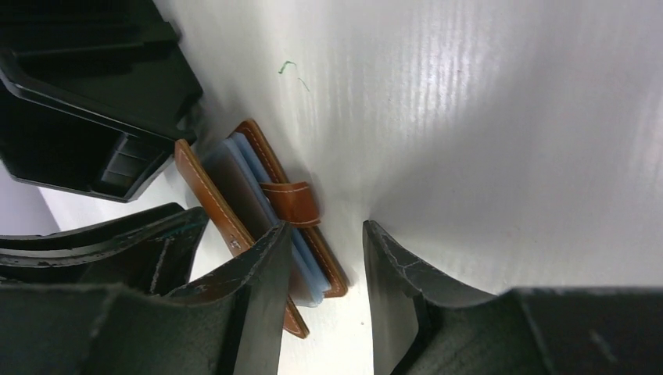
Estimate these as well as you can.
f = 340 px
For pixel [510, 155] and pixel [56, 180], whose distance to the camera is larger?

Pixel [56, 180]

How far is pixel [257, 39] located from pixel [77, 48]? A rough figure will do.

7 cm

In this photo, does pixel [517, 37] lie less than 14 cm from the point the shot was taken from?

Yep

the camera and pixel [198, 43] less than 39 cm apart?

Yep

